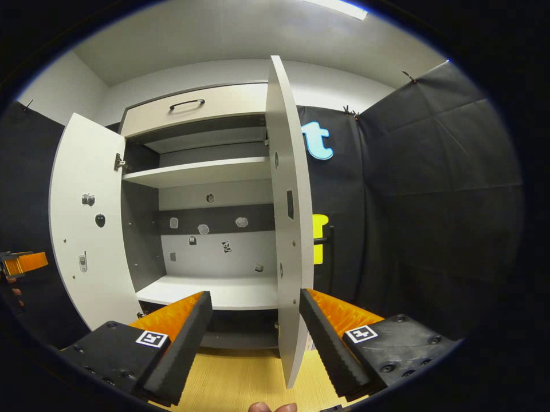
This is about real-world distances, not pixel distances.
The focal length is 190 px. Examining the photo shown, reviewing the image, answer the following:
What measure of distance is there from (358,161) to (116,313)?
3.685 feet

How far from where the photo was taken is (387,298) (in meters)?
0.612

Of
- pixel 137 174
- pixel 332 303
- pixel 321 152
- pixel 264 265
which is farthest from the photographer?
pixel 321 152

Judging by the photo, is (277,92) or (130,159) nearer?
(277,92)

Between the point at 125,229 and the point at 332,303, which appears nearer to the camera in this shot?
the point at 332,303

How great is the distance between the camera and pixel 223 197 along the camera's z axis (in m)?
0.564

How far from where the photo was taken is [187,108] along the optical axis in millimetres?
331

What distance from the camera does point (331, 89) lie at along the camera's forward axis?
912 mm

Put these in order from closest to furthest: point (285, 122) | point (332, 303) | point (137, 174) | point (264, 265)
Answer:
point (332, 303)
point (285, 122)
point (137, 174)
point (264, 265)

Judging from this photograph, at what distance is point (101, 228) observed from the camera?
0.235 m

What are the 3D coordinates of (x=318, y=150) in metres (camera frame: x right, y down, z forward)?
(0.202, -0.287, 0.790)

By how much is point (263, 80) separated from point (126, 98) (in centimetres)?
117.0

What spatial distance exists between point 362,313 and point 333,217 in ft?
2.441

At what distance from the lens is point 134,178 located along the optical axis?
0.333 m

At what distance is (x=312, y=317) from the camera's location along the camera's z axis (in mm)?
99

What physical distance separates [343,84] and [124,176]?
1.378 meters

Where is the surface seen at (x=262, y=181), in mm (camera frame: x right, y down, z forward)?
(-40, -91, 584)

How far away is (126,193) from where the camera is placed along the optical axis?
33.9 centimetres

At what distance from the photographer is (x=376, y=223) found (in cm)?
77.3

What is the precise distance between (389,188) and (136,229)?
930 mm

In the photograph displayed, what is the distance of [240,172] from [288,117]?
11.44 inches

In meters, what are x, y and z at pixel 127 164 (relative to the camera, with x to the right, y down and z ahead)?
(-0.352, -0.120, 0.330)
